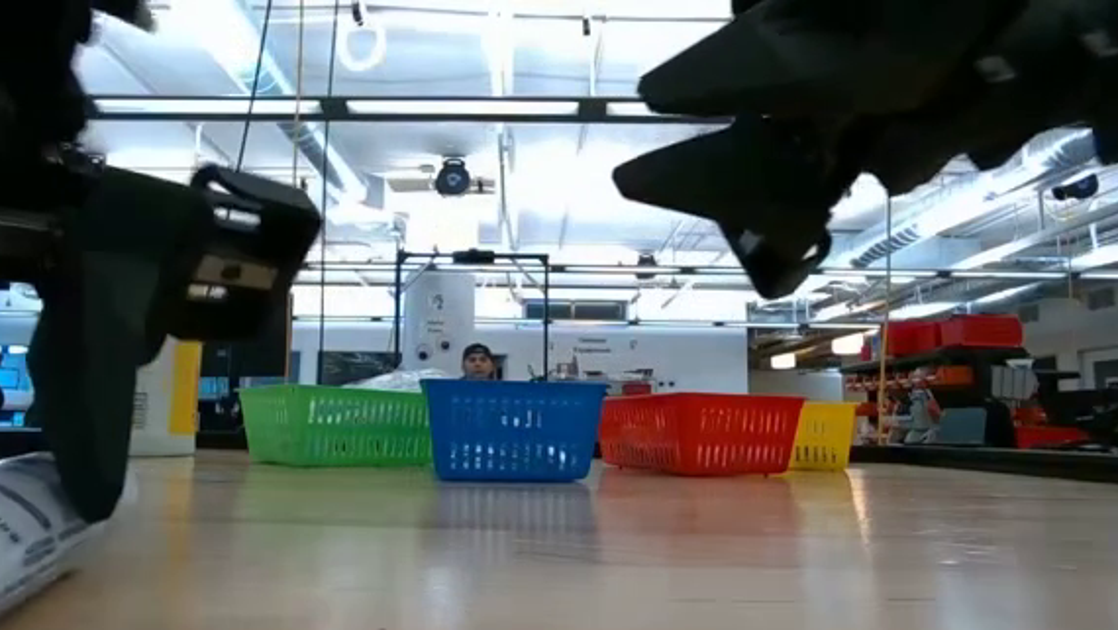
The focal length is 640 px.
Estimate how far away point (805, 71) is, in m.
0.169
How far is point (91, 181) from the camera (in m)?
0.157
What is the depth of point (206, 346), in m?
0.200
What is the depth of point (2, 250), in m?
0.151
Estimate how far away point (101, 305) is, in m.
0.133
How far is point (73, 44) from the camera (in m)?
0.145
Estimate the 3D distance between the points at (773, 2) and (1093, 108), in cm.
13.2
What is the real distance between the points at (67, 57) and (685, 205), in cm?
17.5
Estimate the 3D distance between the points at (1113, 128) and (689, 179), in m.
0.177
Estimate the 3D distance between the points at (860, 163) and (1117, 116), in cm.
11.7
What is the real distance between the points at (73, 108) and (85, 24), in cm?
2.1
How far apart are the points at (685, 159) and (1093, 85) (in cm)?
13.1
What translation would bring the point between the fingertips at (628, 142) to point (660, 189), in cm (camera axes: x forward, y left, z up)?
1.4, -1.3, -1.1
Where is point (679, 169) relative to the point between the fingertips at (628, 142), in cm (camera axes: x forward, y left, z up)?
2.0, -2.1, -0.3
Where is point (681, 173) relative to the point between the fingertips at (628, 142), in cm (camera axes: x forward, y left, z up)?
2.0, -2.1, -0.4
